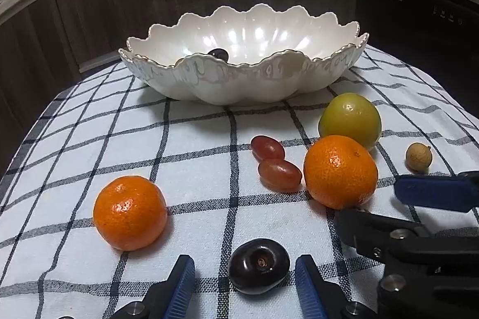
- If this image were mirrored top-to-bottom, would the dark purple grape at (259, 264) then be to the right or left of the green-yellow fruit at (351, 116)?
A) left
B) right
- A
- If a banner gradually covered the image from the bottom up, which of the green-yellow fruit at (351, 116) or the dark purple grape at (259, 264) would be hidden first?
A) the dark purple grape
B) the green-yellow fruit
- A
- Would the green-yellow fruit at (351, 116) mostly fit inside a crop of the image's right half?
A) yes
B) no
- A
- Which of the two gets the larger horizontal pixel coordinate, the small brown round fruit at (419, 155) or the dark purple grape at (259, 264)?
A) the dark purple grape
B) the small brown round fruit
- B
